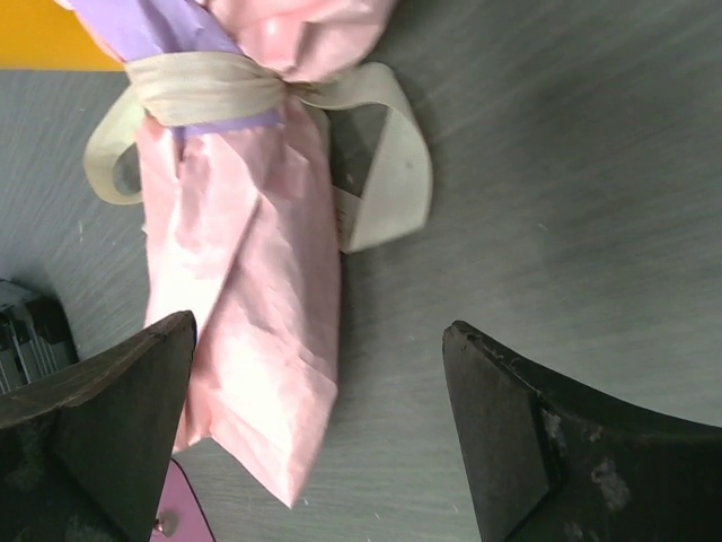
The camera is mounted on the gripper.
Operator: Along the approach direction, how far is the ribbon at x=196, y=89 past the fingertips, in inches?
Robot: ~3 in
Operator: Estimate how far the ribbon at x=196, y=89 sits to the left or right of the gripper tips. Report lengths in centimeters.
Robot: 4 cm left
